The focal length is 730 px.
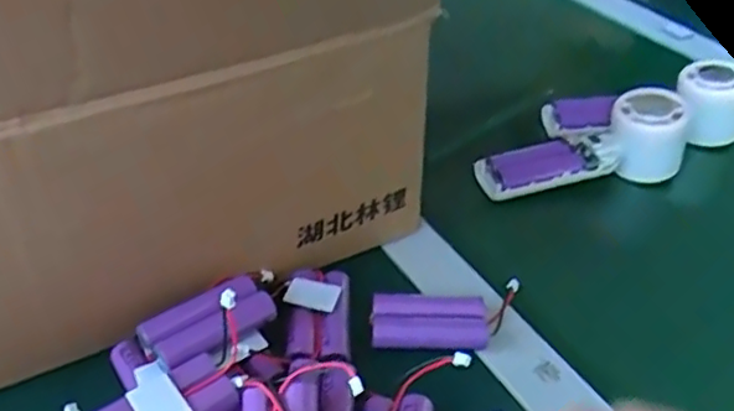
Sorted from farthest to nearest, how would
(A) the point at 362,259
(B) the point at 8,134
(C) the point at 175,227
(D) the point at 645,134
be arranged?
(D) the point at 645,134
(A) the point at 362,259
(C) the point at 175,227
(B) the point at 8,134

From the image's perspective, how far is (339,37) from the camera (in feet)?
1.193

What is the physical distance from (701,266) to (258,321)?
1.425 ft

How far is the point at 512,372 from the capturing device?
414 mm

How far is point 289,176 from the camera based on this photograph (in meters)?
0.407

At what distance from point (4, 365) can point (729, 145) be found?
586mm

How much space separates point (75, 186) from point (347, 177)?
0.513 ft

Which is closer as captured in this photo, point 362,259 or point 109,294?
point 109,294

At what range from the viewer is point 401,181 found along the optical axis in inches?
18.13

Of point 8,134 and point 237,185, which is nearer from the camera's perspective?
point 8,134

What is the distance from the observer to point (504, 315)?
1.452ft

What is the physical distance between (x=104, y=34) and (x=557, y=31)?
3.877 ft

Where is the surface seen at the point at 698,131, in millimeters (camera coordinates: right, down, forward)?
(275, -61, 603)

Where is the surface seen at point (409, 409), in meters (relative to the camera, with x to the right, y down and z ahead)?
(0.021, 0.102, 0.365)

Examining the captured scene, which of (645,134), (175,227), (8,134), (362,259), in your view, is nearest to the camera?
(8,134)

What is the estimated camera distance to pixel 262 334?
0.402 metres

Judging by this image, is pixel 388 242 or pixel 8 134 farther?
pixel 388 242

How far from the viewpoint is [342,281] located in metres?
0.445

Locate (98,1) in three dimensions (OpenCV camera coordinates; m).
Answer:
(-0.102, -0.078, 0.277)

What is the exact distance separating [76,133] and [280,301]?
160 mm

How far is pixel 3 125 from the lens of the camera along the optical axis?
0.295 metres

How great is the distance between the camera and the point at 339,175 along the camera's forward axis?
42.7 centimetres

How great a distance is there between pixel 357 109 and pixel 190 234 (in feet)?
0.377
